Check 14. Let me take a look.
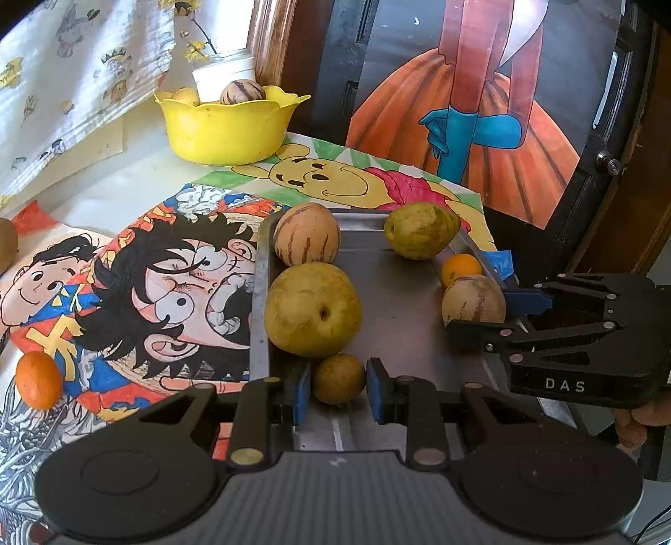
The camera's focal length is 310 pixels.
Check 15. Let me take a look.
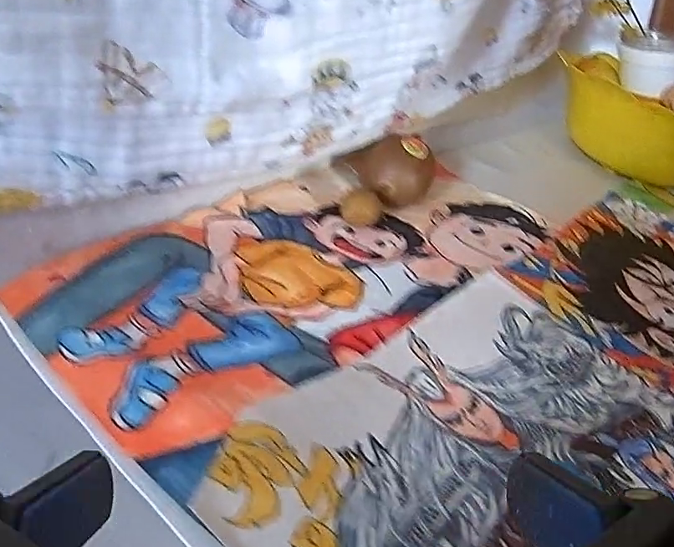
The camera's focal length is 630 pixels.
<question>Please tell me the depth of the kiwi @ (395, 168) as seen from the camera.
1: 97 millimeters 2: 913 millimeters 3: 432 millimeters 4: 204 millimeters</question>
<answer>3</answer>
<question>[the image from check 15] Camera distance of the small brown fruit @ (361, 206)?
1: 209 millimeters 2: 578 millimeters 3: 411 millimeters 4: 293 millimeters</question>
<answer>3</answer>
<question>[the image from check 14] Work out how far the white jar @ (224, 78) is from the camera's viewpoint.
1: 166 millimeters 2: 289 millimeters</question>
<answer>2</answer>
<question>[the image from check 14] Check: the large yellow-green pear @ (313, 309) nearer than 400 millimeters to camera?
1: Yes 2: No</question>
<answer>1</answer>
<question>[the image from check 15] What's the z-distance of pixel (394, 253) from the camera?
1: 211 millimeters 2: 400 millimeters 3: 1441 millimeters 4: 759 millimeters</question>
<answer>2</answer>
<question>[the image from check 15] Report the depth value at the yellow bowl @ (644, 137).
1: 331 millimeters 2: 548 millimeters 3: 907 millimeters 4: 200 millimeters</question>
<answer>2</answer>
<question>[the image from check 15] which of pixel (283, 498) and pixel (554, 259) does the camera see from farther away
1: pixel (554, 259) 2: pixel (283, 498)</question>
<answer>1</answer>
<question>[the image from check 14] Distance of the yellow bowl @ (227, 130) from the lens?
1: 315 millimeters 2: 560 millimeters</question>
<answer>1</answer>
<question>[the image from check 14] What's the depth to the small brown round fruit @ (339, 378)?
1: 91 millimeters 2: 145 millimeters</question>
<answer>2</answer>
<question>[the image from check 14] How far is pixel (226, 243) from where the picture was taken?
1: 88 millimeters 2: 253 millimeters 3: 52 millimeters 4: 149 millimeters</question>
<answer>2</answer>
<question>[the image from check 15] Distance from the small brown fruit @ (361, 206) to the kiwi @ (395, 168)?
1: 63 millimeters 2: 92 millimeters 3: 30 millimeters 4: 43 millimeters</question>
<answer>4</answer>
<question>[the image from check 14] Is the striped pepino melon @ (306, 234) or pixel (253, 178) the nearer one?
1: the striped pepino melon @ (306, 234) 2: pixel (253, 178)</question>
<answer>1</answer>
